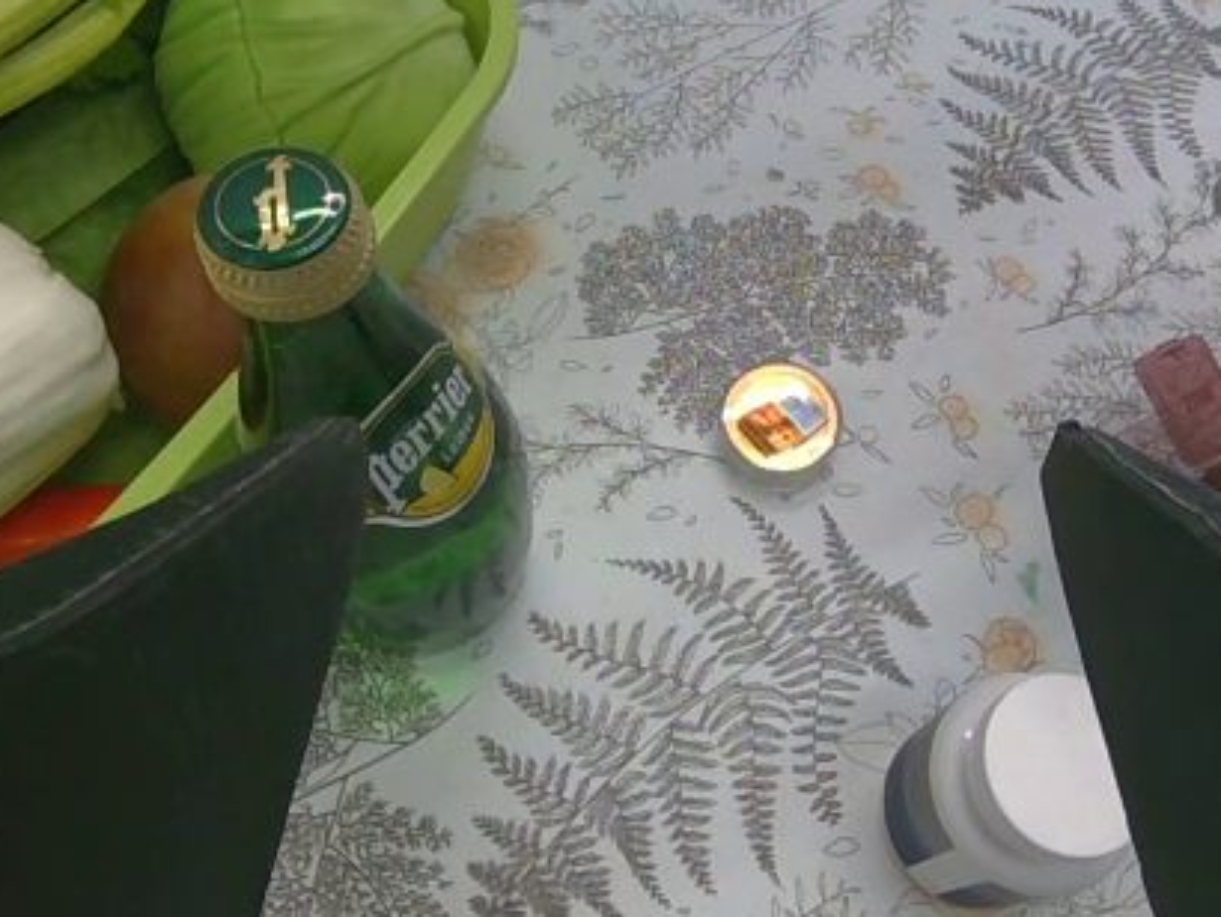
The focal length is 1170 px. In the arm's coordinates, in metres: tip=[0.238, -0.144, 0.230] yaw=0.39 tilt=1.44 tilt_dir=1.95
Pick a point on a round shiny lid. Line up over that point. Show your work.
Round shiny lid: at (287, 239)
Where the gripper would land: (639, 772)
Error right in the picture ≈ -0.068 m
Error up in the picture ≈ 0.046 m
Picture right, in the arm's axes = (cos(yaw), sin(yaw)) = (cos(0.39), sin(0.39)) = (0.925, 0.380)
Picture up, in the arm's axes = (-sin(yaw), cos(yaw)) = (-0.380, 0.925)
Move = error right × picture right + error up × picture up = -0.068 × (0.925, 0.380) + 0.046 × (-0.380, 0.925) = (-0.080, 0.017) m
Target = tip + move = (0.238, -0.144) + (-0.080, 0.017) = (0.158, -0.127) m
Length of the move = √((-0.080)² + 0.017²) = 0.082 m
Lined up already (within 0.02 m)? 0.082 ≥ 0.02, so no
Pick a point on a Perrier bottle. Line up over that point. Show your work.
Perrier bottle: at (340, 343)
Where the gripper would land: (639, 772)
Error right in the picture ≈ -0.064 m
Error up in the picture ≈ 0.045 m
Picture right, in the arm's axes = (cos(yaw), sin(yaw)) = (cos(0.39), sin(0.39)) = (0.925, 0.380)
Picture up, in the arm's axes = (-sin(yaw), cos(yaw)) = (-0.380, 0.925)
Move = error right × picture right + error up × picture up = -0.064 × (0.925, 0.380) + 0.045 × (-0.380, 0.925) = (-0.076, 0.017) m
Target = tip + move = (0.238, -0.144) + (-0.076, 0.017) = (0.162, -0.127) m
Length of the move = √((-0.076)² + 0.017²) = 0.078 m
Lined up already (within 0.02 m)? 0.078 ≥ 0.02, so no
